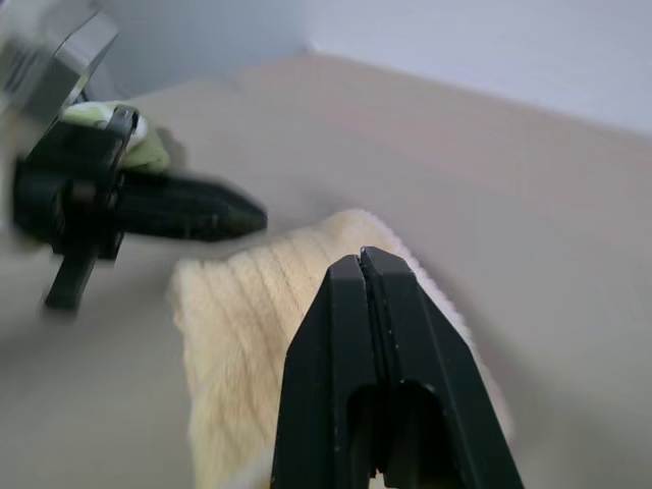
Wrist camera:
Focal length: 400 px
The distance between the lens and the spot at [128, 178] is 19 centimetres.
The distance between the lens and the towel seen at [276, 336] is 19 centimetres.
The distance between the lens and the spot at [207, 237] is 19 centimetres.
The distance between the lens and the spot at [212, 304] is 20 centimetres.
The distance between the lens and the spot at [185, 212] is 19 centimetres.
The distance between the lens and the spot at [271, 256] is 22 centimetres.
